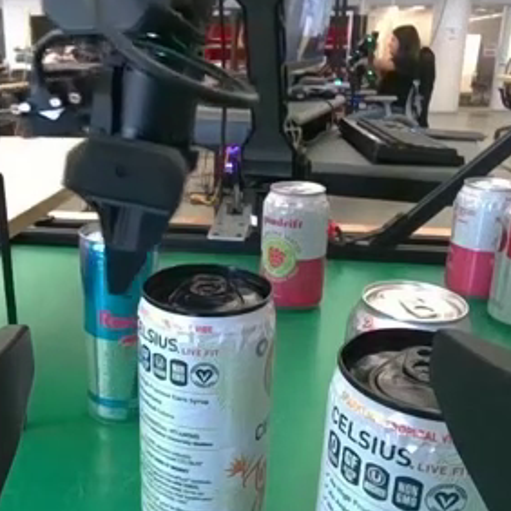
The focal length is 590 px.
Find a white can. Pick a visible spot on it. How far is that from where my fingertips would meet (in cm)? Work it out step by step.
Where the fingertips would meet: at (235, 352), depth ≈ 11.0 cm
White can: at (205, 307), depth ≈ 22.3 cm
Ahead = object depth - fingertip depth = 22.3 - 11.0 = 11.3 cm
Right of the fingertips ≈ -0.1 cm
Down from the fingertips ≈ 0.3 cm
Distance = √(ahead² + right² + down²) = √(11.3² + (-0.1)² + 0.3²) = 11.3 cm
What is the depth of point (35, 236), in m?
0.810
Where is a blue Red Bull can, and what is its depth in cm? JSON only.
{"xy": [109, 308], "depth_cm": 38.5}
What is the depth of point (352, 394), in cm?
17.1
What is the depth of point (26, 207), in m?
0.414
